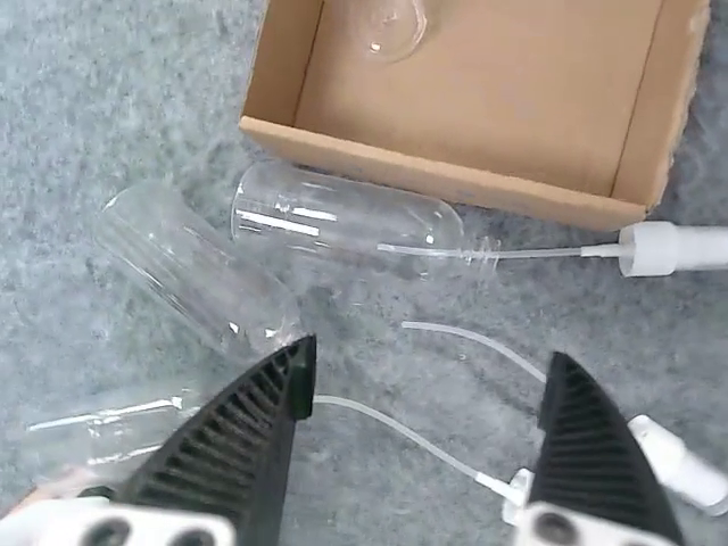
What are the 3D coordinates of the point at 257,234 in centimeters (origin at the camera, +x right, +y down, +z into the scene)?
(-6.0, -2.0, 26.1)

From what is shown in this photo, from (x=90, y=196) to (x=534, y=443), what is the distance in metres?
0.259

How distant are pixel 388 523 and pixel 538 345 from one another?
10.8 cm

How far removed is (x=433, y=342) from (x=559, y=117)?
0.394 ft

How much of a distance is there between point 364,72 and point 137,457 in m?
0.226

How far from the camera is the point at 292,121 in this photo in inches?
10.30

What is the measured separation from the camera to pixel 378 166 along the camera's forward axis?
8.15 inches

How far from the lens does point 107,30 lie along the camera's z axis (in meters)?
0.286

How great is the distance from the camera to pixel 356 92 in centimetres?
25.7

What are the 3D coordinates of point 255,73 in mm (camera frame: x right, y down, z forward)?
(-50, -84, 215)

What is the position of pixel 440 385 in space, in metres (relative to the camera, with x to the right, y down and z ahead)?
(0.031, 0.052, 0.240)

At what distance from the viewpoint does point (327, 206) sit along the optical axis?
256 mm

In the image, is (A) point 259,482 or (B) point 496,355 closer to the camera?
(A) point 259,482

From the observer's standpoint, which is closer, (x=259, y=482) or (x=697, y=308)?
(x=259, y=482)

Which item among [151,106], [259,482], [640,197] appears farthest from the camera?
[151,106]

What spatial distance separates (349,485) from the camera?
244 millimetres

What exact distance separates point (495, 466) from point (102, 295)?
216 millimetres

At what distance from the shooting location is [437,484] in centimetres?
23.6

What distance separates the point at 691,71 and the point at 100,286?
28.4 cm

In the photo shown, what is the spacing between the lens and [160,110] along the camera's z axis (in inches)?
10.87

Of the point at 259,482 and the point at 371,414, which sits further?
the point at 371,414

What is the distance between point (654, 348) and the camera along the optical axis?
0.226 meters

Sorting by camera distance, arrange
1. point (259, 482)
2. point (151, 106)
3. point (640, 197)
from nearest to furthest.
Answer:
1. point (259, 482)
2. point (640, 197)
3. point (151, 106)
